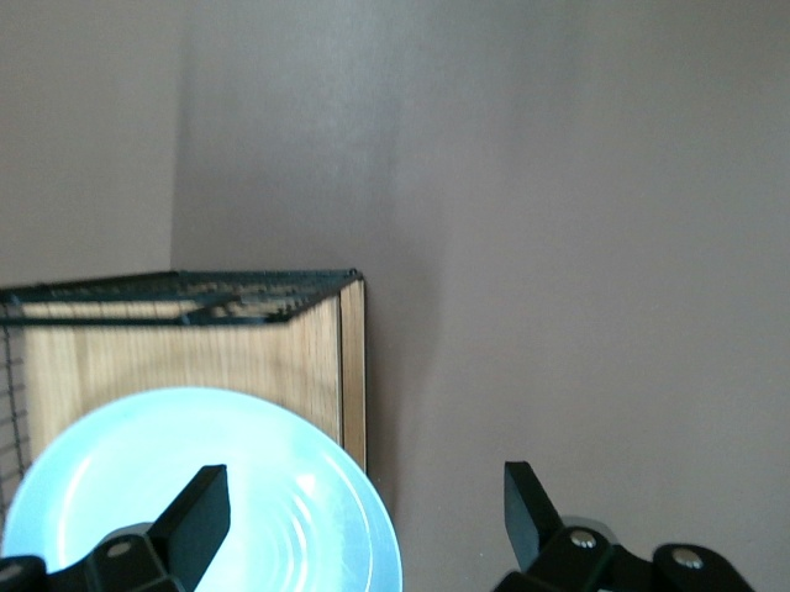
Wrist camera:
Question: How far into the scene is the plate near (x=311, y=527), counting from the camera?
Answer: 228 mm

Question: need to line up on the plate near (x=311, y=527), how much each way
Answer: left by 30 mm; down by 58 mm

